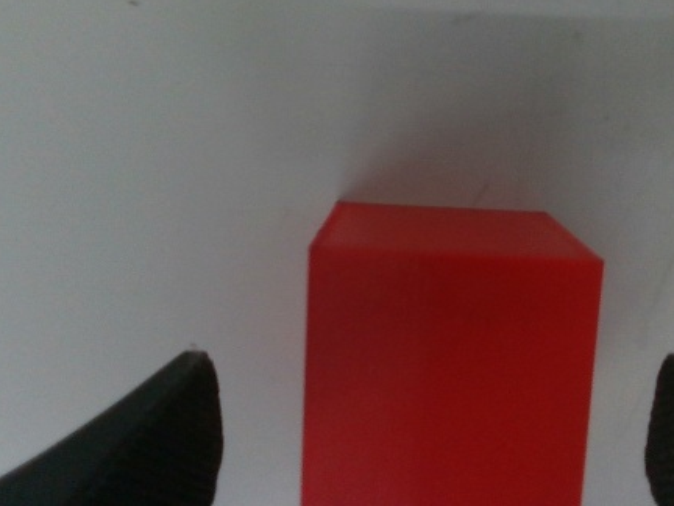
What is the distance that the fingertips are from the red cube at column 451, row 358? 0.009 m
